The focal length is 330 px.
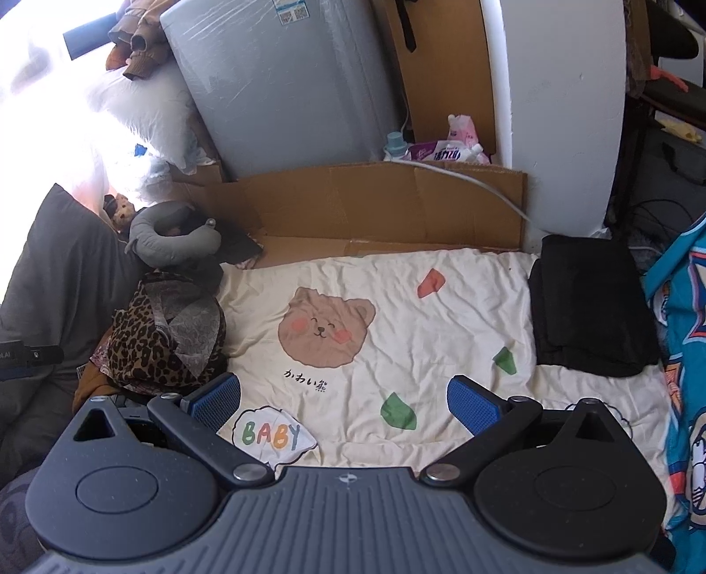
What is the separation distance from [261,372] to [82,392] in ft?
1.52

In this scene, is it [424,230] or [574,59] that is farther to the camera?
[424,230]

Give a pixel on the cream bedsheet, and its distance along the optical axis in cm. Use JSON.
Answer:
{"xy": [397, 283], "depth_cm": 72.5}

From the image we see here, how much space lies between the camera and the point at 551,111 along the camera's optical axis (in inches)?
17.13

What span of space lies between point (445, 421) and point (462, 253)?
37.8cm

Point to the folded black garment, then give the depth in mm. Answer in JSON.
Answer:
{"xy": [587, 309], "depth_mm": 507}

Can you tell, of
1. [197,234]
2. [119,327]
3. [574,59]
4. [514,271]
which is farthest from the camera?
[197,234]

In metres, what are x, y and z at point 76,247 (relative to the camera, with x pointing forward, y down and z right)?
(0.637, -0.140, -0.734)

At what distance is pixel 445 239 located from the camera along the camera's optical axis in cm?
76.5

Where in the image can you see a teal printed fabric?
(680,353)

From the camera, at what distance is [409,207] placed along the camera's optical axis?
731mm

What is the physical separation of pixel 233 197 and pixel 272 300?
0.37 metres

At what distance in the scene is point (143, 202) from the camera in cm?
86.7

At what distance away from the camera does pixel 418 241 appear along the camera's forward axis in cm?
80.2

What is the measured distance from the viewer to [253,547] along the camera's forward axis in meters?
0.04

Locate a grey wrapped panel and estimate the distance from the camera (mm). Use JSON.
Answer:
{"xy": [287, 88], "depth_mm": 629}

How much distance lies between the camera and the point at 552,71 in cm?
37.7

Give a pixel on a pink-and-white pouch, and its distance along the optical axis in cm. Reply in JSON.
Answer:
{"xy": [463, 130], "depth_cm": 68.9}

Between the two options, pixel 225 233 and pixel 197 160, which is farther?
pixel 225 233

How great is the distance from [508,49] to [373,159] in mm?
432

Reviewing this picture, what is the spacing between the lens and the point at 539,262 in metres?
0.61

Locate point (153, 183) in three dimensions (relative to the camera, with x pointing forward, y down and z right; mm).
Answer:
(803, -344, -589)
